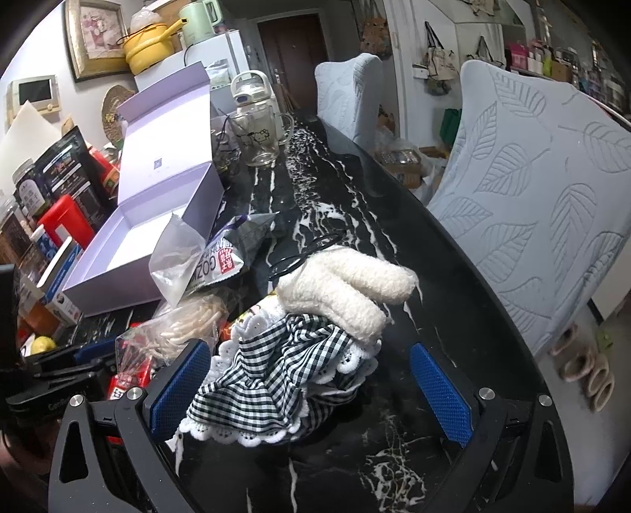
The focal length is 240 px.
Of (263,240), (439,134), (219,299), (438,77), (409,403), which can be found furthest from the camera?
(439,134)

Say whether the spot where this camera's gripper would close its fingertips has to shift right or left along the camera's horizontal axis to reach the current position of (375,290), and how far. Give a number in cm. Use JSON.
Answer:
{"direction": "right", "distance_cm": 2.8}

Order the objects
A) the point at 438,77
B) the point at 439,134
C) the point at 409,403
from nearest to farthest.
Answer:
the point at 409,403, the point at 438,77, the point at 439,134

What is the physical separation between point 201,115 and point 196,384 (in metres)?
0.449

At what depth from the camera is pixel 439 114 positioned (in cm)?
154.8

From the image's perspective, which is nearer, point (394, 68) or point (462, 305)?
point (462, 305)

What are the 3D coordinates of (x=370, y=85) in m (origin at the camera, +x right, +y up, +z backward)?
(0.133, 0.407, -0.415)

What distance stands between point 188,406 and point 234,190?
0.363 metres

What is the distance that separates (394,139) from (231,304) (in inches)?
80.54

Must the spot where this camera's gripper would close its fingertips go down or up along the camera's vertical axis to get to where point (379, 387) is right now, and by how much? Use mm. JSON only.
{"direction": "down", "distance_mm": 39}

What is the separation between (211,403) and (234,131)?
44.4 centimetres

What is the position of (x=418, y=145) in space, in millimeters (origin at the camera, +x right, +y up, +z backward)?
(936, 1078, -1771)

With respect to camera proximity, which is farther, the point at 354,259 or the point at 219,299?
the point at 219,299

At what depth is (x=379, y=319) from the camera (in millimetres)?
93

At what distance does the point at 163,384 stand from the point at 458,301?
0.654 feet

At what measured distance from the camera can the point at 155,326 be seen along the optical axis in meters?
0.151

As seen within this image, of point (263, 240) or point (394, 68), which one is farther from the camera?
point (394, 68)

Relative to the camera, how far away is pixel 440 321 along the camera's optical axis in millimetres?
161

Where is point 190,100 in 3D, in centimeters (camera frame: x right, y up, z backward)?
(-24.2, 33.9, -35.6)

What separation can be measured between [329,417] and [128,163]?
1.777ft

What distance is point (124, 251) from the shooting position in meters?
0.327

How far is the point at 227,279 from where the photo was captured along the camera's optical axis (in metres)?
0.178

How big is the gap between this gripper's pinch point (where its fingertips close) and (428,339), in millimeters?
87

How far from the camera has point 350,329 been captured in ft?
0.313

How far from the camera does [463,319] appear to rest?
156mm

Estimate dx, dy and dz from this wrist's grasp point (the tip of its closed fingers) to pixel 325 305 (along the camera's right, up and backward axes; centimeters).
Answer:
(0.5, 2.1, 2.3)

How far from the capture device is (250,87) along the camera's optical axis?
1.393 ft
